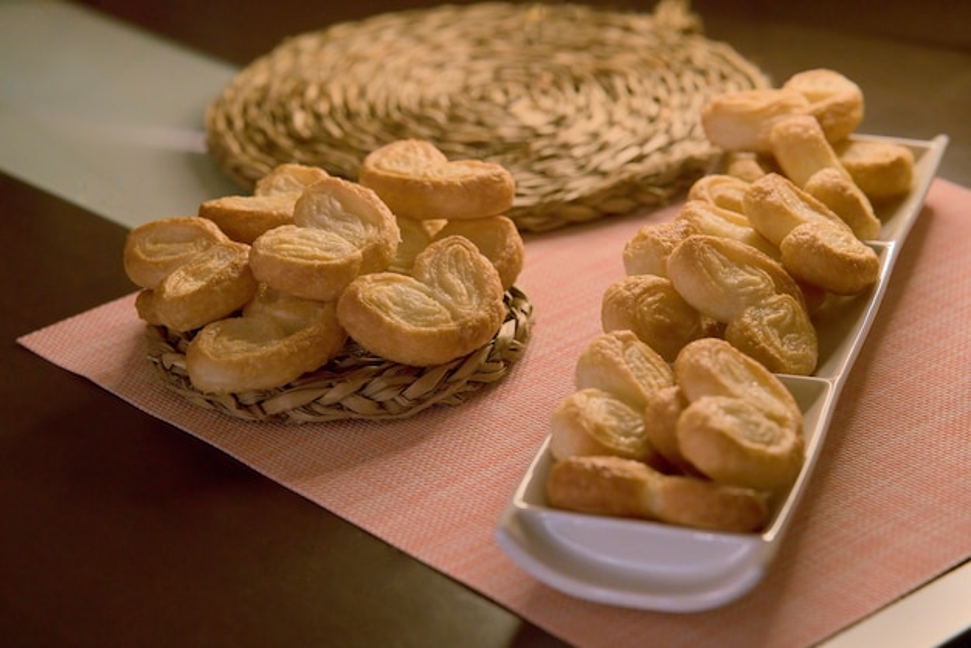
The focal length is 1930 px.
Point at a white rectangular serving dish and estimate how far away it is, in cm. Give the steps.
Pixel: (683, 549)
Edges: (585, 596), (943, 135)
Span in the image = sqrt((943 - 585)**2 + (596 - 135)**2) = 584 px
Actual span ~ 21.8 cm
Depth = focal length * actual span / span in the image = 1930 * 21.8 / 584 = 72.0 cm
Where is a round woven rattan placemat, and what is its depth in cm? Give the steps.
Pixel: (357, 377)
Edges: (171, 389), (518, 358)
Span in the image = sqrt((518 - 171)**2 + (389 - 358)**2) = 348 px
Actual span ~ 15.5 cm
Depth = focal length * actual span / span in the image = 1930 * 15.5 / 348 = 86.0 cm
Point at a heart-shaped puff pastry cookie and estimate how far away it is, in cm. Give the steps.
Pixel: (427, 306)
Edges: (345, 327), (501, 286)
Span in the image = sqrt((501 - 345)**2 + (327 - 286)**2) = 161 px
Actual span ~ 7.2 cm
Depth = focal length * actual span / span in the image = 1930 * 7.2 / 161 = 86.3 cm
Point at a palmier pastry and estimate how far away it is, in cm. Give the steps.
Pixel: (652, 495)
Edges: (549, 478), (767, 515)
Span in the image = sqrt((767 - 549)**2 + (515 - 478)**2) = 221 px
Actual span ~ 8.2 cm
Depth = focal length * actual span / span in the image = 1930 * 8.2 / 221 = 71.6 cm
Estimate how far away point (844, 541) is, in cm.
77.7
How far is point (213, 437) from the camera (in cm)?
85.5
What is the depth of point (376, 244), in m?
0.87
